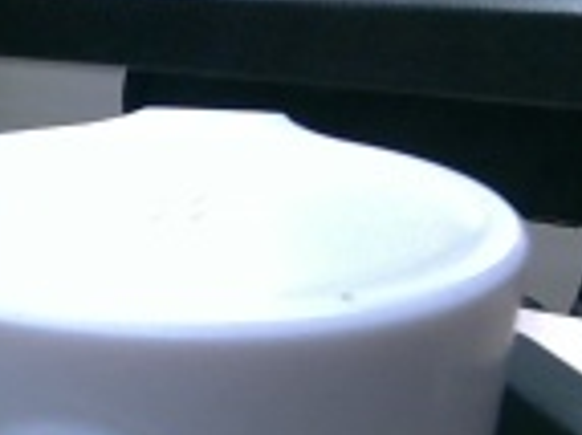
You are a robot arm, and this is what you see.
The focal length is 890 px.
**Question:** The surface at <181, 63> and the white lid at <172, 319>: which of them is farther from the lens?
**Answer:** The surface at <181, 63>

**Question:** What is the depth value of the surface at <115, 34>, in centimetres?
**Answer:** 23.4 cm

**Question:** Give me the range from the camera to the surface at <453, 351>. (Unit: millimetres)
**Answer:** 67 mm

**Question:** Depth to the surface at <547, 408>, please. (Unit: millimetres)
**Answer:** 85 mm

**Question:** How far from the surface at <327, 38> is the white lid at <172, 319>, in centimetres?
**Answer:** 17.4 cm

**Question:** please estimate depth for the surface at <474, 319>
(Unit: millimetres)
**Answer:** 68 mm

